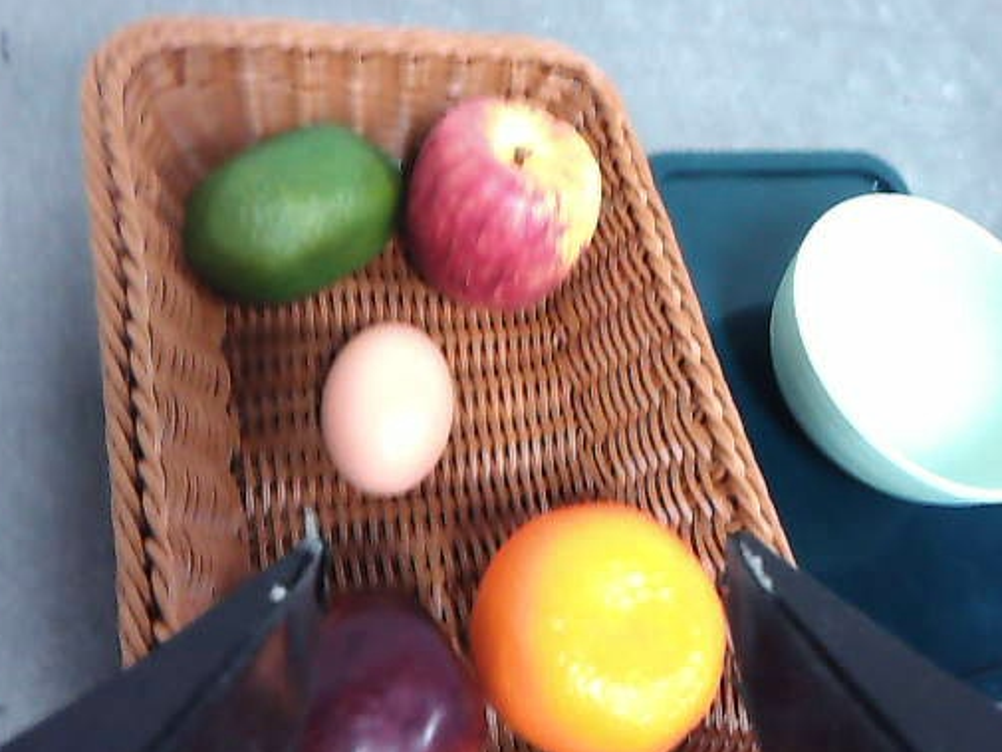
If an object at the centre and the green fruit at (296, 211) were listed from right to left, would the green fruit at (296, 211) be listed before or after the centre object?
after
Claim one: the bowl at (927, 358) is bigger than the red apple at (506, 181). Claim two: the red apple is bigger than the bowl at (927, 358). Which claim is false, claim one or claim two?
claim two
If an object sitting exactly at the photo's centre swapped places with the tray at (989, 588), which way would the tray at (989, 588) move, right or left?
left
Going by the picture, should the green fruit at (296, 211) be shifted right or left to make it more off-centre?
left
